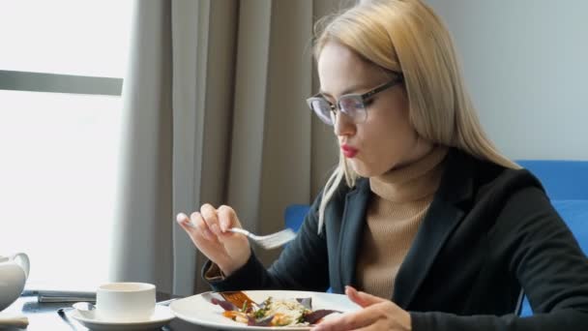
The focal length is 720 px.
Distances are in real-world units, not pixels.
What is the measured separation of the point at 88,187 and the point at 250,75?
670 millimetres

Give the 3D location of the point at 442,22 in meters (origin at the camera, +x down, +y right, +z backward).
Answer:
(-0.23, 0.24, -1.19)

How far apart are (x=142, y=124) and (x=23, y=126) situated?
451 mm

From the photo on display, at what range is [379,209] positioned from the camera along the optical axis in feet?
4.32

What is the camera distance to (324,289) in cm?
146

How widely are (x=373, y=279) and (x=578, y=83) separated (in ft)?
5.04

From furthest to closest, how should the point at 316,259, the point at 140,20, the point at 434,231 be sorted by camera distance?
the point at 140,20
the point at 316,259
the point at 434,231

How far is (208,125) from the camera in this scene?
97.0 inches

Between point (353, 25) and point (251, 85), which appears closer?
point (353, 25)

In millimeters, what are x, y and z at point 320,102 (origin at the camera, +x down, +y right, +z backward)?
(-105, 44, -1200)

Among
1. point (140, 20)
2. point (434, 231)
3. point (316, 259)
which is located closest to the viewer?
point (434, 231)

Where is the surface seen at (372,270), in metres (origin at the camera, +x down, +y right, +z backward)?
(0.18, 0.14, -1.25)

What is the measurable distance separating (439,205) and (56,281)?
1624 millimetres

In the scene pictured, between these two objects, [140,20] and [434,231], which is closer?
[434,231]

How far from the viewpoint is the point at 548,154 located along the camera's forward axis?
8.33 ft

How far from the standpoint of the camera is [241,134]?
8.11ft

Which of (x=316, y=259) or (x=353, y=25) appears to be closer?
(x=353, y=25)

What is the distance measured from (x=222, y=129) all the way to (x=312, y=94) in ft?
1.19

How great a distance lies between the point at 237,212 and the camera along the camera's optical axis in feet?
8.20

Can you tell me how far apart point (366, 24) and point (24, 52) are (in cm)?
153

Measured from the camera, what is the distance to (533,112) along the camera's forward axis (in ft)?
8.45

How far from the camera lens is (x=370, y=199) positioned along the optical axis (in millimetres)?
1337

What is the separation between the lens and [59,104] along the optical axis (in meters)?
2.43
